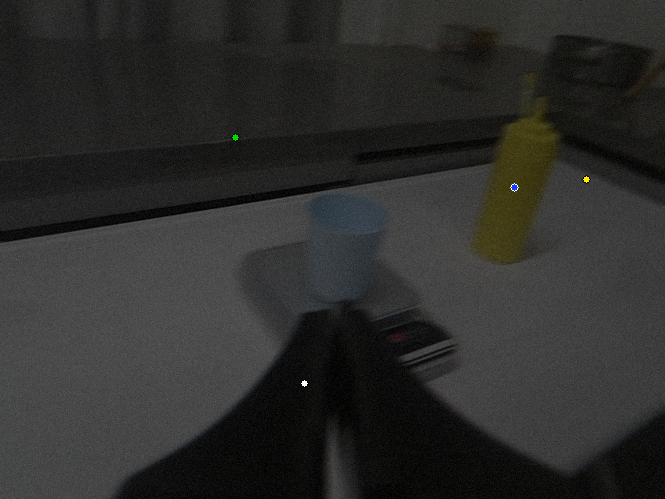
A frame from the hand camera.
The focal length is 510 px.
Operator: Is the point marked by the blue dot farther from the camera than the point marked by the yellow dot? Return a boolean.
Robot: False
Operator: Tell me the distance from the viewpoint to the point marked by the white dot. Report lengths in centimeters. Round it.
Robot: ~9 centimetres.
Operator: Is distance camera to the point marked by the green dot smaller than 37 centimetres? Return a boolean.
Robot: False
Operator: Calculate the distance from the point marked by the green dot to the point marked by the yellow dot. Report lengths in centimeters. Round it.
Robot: ~66 centimetres.
